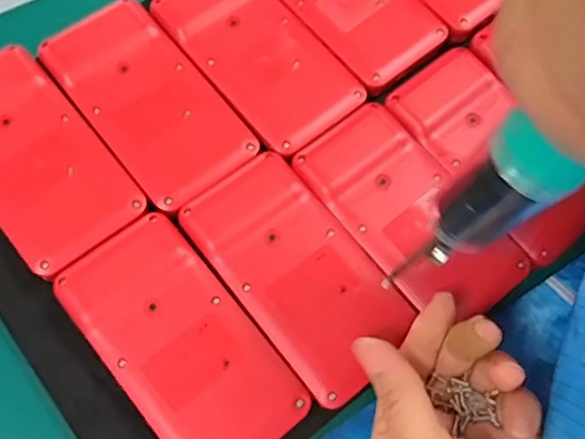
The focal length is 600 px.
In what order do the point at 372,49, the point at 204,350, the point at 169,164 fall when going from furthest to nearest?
the point at 372,49 → the point at 169,164 → the point at 204,350

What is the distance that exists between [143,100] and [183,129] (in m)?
0.027

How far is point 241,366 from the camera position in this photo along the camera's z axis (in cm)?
26.5

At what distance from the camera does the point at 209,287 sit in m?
0.278

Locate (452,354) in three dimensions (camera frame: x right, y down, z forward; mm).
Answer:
(68, 57, 250)

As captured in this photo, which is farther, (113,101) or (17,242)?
(113,101)

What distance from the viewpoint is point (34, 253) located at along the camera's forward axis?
0.278 m

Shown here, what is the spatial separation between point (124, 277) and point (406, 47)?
19.6cm

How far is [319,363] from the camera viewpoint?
26.8 centimetres

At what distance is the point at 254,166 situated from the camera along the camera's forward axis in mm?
303

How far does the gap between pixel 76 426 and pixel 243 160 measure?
5.82 inches

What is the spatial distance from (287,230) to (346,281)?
1.50 inches

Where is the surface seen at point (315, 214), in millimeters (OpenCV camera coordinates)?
(11, -2, 295)

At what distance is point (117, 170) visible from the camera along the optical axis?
0.978 ft

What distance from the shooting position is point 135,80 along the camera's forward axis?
12.49 inches

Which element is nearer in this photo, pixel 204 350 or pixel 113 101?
pixel 204 350

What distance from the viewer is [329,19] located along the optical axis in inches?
13.41

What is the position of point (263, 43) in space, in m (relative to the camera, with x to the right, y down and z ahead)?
(-0.016, -0.096, 0.331)

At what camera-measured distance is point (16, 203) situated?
287mm

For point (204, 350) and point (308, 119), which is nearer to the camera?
point (204, 350)

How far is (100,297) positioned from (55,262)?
2.7 cm

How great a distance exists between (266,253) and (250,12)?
140mm

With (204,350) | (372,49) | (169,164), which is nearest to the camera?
(204,350)
